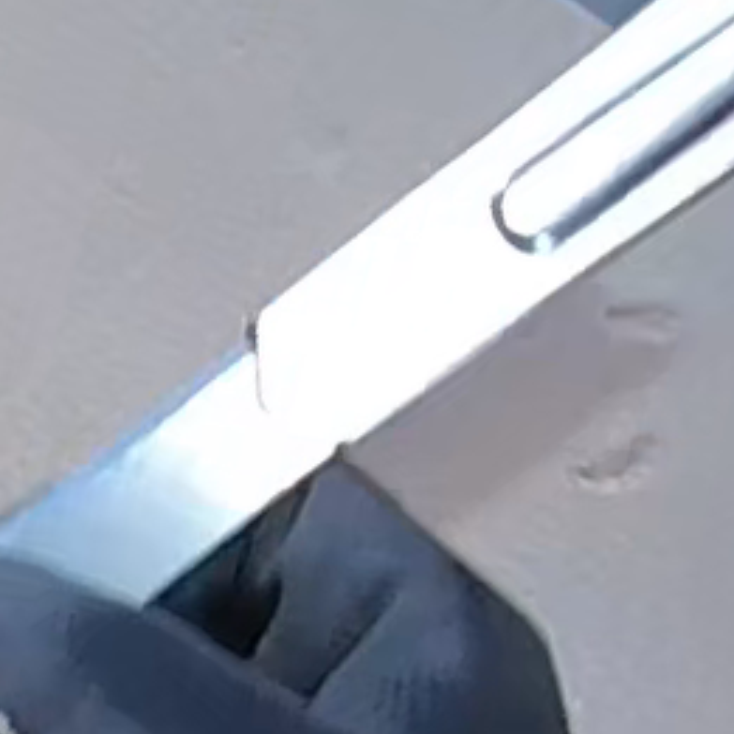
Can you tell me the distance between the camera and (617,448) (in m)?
0.327

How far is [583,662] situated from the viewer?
314 mm

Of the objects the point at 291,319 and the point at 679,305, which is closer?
the point at 291,319

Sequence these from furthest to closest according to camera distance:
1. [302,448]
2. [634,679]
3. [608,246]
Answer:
[634,679] → [608,246] → [302,448]

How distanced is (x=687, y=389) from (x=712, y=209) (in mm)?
41

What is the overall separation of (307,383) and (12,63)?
0.175 m

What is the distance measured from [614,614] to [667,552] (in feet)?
0.054

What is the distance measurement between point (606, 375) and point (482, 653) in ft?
0.472

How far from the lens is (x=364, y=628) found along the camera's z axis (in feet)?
0.636

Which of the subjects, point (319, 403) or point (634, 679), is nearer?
point (319, 403)

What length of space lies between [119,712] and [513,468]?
0.549 ft

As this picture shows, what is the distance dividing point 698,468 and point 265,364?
0.142 meters

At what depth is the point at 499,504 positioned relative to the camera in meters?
0.321

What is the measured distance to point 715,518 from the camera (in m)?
0.324

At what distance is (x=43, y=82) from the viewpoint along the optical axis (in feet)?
1.157

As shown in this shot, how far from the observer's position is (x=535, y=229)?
22.5cm

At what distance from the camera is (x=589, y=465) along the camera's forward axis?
326mm

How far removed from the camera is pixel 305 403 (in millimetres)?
208

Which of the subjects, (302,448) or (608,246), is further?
(608,246)

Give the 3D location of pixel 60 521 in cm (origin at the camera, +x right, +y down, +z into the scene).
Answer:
(-3.8, 1.9, 19.8)

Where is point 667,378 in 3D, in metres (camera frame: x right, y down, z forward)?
(0.061, 0.002, 0.332)

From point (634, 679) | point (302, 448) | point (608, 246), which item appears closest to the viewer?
point (302, 448)

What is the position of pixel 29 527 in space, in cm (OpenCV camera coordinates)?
(-4.1, 2.0, 19.7)
